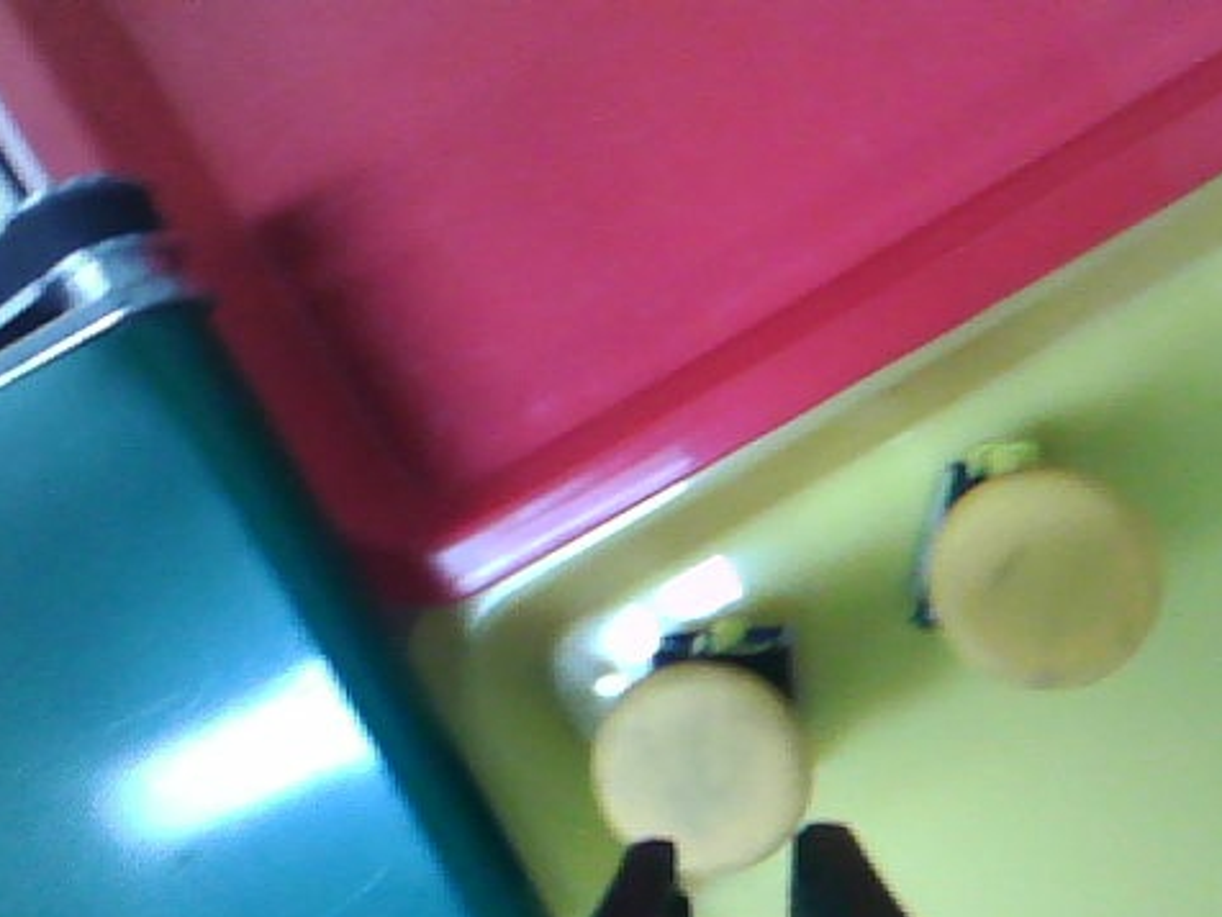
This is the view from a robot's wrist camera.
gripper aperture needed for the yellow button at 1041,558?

3.8 cm

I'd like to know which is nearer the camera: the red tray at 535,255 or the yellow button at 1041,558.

the yellow button

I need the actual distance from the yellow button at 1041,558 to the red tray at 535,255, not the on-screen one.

14.2 cm

